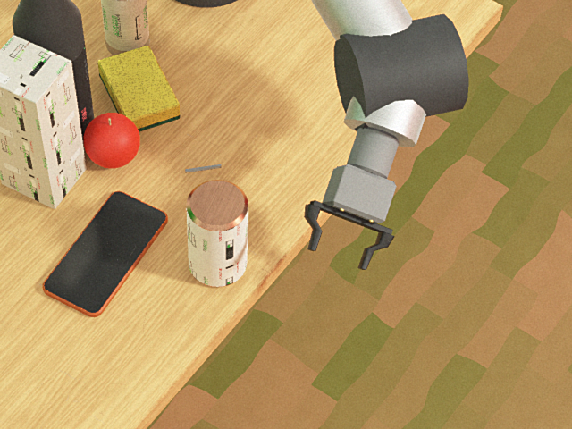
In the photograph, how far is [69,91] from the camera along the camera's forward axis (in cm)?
149.1

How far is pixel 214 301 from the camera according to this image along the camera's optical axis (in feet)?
5.02

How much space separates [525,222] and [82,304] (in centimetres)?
120.2

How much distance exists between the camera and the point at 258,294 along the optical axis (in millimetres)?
1558

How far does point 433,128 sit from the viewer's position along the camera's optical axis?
2628mm

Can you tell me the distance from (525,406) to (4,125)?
1151 millimetres

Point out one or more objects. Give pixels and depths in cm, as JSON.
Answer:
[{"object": "sponge", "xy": [139, 88], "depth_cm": 166.2}, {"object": "box", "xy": [38, 122], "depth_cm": 145.6}]

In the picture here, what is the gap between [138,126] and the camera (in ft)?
5.41

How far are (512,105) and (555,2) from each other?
0.30 meters

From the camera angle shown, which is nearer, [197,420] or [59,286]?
[59,286]

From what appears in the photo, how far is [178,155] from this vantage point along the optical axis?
164.2cm

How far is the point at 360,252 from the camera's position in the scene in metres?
2.46

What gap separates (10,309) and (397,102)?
48.2 cm

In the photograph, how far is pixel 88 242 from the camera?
1.56 meters

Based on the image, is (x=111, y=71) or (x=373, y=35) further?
(x=111, y=71)

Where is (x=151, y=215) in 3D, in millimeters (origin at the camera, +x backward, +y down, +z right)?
(-1581, 2, -155)

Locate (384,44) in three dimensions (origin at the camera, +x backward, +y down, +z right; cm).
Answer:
(-142.7, -17.7, 10.3)
